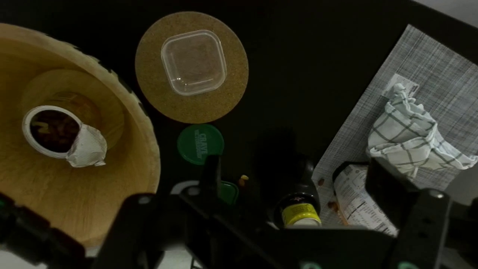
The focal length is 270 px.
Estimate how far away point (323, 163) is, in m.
0.558
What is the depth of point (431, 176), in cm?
60.7
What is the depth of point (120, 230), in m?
0.091
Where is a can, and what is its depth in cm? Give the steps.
Position in the image: (297, 208)
Edge pixels: (281, 211), (316, 210)
Span in pixels = √((316 − 281)² + (211 − 210)²) = 35 px
Actual span ≈ 5.4 cm
Depth = focal length × actual span ÷ span in pixels = 270 × 5.4 ÷ 35 = 41.7 cm
